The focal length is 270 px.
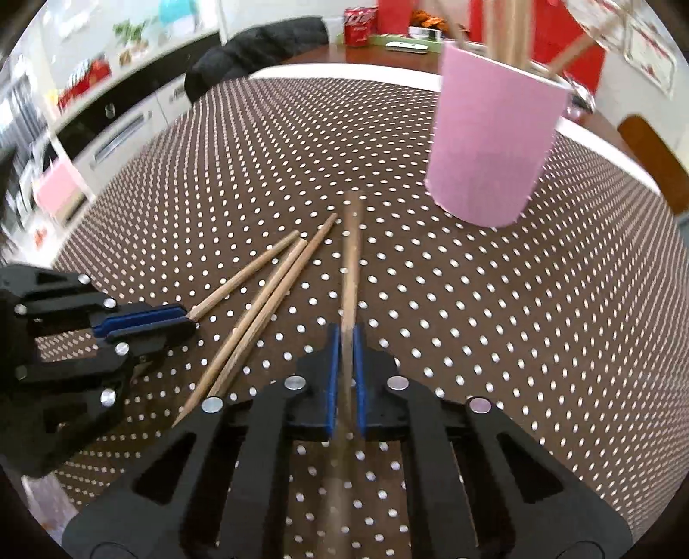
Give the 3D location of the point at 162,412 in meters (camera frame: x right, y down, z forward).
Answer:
(-0.106, 0.085, 0.108)

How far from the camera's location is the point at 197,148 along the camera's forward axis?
0.246 metres

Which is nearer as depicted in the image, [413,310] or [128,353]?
[128,353]

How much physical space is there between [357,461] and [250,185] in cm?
20.3

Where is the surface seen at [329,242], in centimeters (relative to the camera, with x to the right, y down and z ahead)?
(-1.0, -1.5, 16.5)

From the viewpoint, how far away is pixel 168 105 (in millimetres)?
773

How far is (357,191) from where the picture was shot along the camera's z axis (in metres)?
0.186

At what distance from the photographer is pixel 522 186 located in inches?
4.83

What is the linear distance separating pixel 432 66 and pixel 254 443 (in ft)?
1.887

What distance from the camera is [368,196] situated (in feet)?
0.599

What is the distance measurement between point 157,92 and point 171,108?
4.24 inches

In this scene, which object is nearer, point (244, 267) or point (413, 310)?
point (413, 310)

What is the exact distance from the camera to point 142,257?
0.557ft

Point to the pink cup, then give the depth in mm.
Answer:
(495, 142), 106 mm

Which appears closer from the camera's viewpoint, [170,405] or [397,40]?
[170,405]

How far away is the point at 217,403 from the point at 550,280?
0.624ft

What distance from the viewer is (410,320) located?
0.440 feet

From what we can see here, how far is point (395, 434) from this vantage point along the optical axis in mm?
65
